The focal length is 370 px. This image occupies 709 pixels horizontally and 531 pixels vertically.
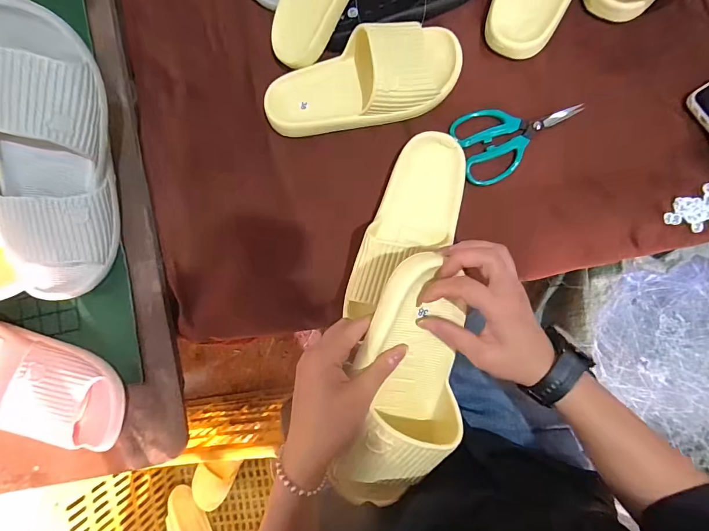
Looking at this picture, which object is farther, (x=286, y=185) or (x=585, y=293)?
(x=585, y=293)

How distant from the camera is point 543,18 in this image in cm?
45.3

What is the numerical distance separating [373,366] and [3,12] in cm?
48.9

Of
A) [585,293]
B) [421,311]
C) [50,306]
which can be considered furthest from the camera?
[585,293]

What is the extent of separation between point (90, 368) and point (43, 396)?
0.052 metres

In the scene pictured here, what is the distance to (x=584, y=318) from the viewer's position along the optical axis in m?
0.670

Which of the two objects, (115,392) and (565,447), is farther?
(115,392)

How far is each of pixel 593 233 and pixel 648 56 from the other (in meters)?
0.220

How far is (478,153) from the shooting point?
0.467 m

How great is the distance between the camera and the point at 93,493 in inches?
28.75

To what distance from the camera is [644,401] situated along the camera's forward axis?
72.5 centimetres

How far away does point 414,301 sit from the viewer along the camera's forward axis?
330 millimetres

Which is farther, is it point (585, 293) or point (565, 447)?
point (585, 293)

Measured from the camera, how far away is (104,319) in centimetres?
49.8

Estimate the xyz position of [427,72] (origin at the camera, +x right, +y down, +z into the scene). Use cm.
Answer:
(8.7, -23.0, 44.5)

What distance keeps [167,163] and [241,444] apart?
49.0 cm

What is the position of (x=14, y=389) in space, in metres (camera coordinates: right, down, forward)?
(-0.396, 0.145, 0.434)

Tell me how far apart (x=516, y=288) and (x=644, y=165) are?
0.911 ft

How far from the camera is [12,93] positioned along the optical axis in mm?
369

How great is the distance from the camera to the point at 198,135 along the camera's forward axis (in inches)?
19.42

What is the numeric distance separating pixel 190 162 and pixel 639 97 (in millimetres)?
553

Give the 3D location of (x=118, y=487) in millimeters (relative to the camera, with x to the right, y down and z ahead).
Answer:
(-506, 476, 799)

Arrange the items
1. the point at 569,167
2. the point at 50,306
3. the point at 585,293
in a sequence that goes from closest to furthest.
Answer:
the point at 569,167, the point at 50,306, the point at 585,293
